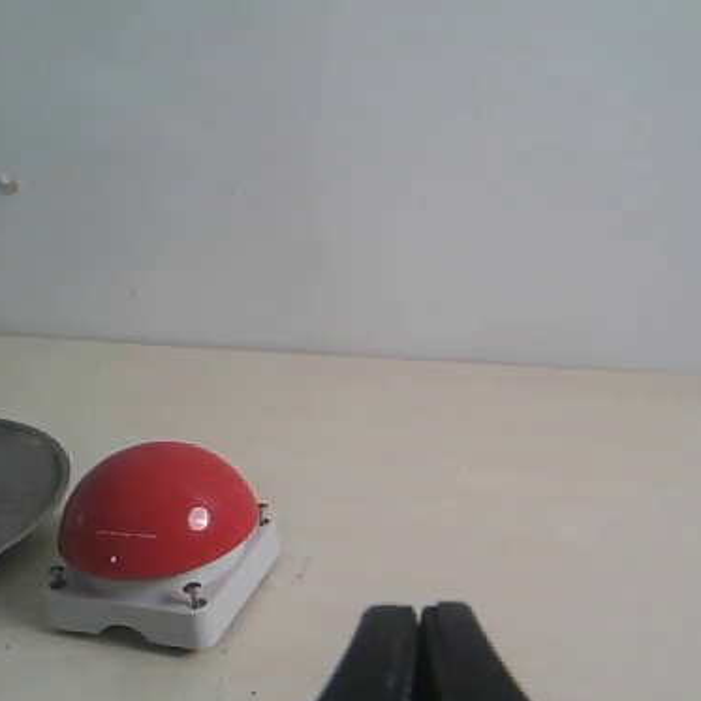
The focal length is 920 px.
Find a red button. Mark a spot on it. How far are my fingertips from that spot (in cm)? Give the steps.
Where the fingertips would meet: pixel (420, 673), depth ≈ 12.0 cm
Red button: pixel (162, 508), depth ≈ 40.8 cm
Ahead = object depth − fingertip depth = 40.8 − 12.0 = 28.8 cm
Right of the fingertips ≈ -11.0 cm
Down from the fingertips ≈ 0.8 cm
Straight-line distance = √(ahead² + right² + down²) = √(28.8² + (-11.0)² + 0.8²) = 30.8 cm
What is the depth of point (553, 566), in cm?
46.8
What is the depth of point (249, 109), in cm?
64.4
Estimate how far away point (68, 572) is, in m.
0.422
